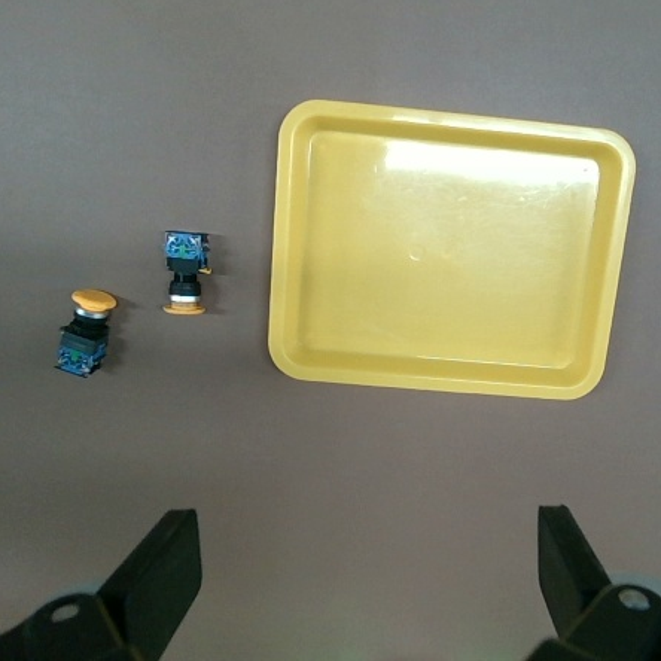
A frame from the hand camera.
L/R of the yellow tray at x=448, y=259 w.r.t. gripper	Right
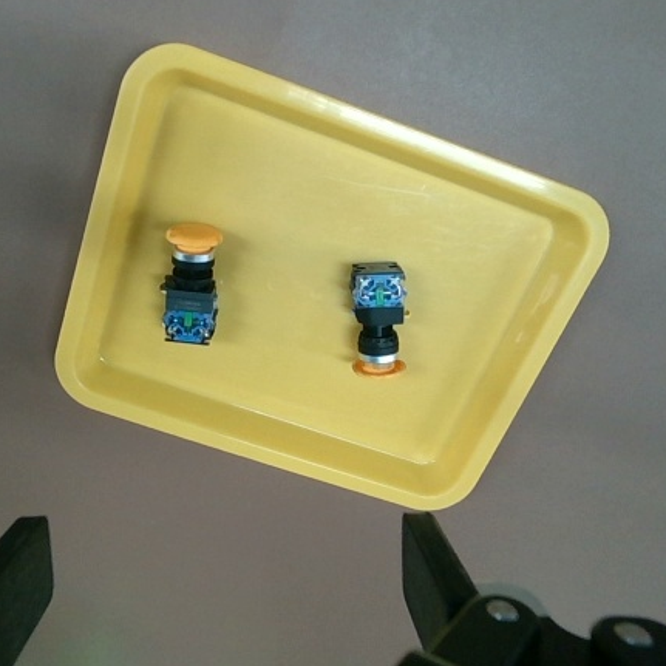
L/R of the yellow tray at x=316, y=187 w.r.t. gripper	Right
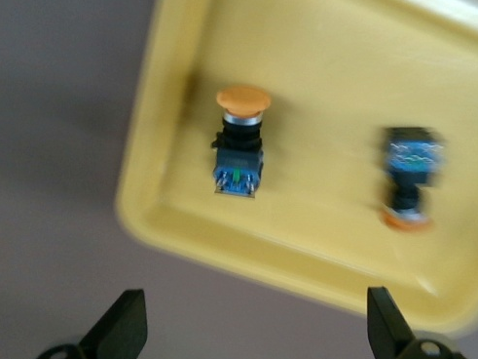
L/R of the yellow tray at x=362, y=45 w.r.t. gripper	Right
